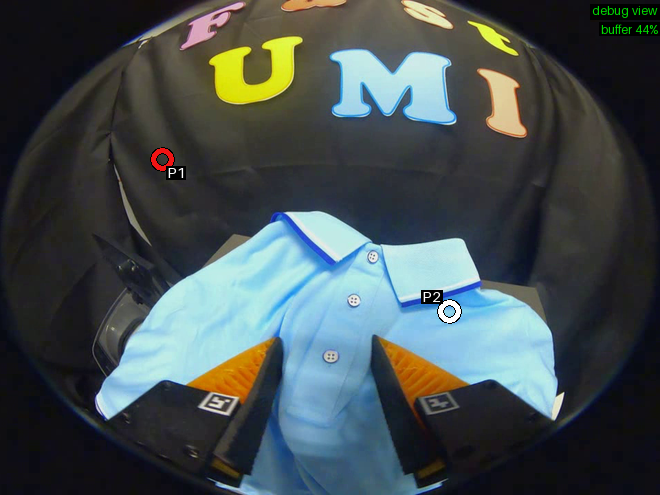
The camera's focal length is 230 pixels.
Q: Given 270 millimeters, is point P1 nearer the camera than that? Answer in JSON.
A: {"value": false}
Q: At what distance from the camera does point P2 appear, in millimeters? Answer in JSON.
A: {"value_mm": 158}
